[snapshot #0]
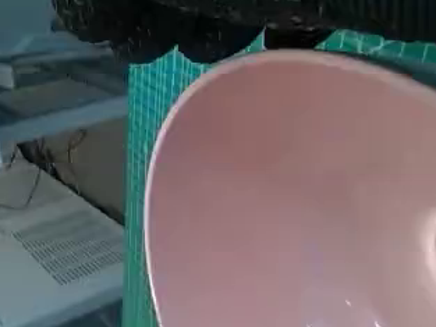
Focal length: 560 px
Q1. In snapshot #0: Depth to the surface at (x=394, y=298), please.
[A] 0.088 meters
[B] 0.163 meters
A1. B

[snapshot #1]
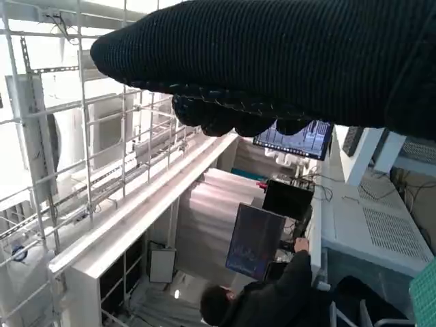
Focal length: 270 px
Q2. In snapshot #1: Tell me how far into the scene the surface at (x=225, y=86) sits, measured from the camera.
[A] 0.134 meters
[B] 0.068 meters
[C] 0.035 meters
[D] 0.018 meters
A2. B

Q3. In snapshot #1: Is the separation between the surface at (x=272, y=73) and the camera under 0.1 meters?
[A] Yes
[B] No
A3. A

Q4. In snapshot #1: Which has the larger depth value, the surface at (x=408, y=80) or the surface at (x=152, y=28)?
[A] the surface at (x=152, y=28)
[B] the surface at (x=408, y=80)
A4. A

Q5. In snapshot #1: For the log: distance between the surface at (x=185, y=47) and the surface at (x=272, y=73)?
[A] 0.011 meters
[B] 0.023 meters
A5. B

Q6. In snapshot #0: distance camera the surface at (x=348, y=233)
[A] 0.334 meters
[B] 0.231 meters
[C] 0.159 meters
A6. C

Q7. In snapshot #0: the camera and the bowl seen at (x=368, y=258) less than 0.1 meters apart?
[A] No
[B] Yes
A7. A

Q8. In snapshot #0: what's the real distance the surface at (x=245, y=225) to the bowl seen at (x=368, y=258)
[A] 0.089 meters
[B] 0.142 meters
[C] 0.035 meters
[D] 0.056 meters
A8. C

